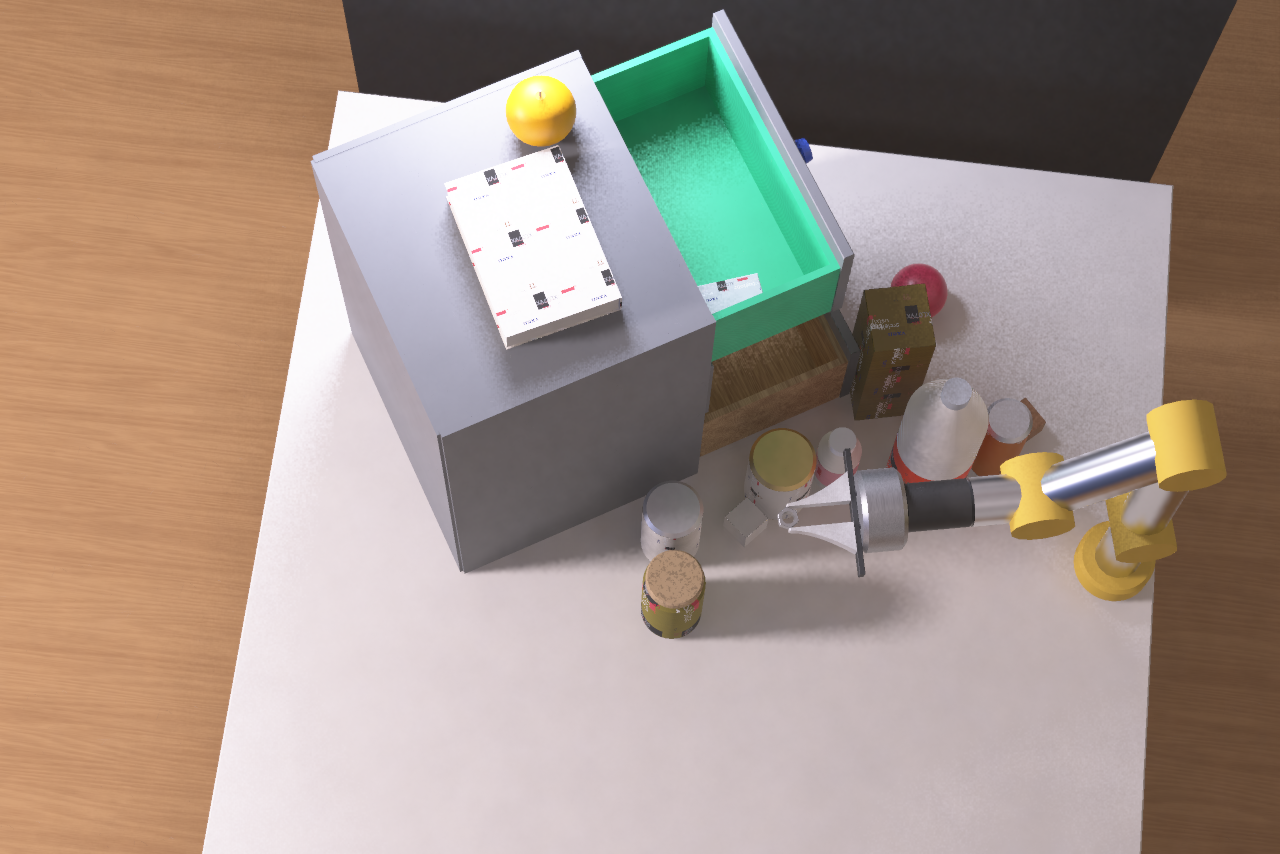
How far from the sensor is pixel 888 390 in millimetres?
2784

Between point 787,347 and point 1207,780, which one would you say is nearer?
point 787,347

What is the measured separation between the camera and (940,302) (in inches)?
112.88

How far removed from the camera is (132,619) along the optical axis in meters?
3.417

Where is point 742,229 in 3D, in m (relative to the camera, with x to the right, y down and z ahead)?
(0.107, -0.207, 2.611)

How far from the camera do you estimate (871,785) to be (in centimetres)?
272.1

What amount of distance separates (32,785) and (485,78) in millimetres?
1124

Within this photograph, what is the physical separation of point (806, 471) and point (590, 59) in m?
0.659

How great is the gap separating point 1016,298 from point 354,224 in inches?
34.12

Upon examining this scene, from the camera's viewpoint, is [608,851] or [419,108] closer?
[608,851]

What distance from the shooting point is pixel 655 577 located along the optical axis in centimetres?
266.1

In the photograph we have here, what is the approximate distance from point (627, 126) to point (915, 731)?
2.406ft

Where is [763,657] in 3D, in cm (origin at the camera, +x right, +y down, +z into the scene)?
(13.7, 25.6, 276.9)

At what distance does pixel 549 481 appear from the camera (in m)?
2.633

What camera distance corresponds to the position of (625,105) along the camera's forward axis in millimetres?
2626

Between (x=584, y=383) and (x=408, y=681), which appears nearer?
(x=584, y=383)

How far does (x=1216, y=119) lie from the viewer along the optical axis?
3.711m
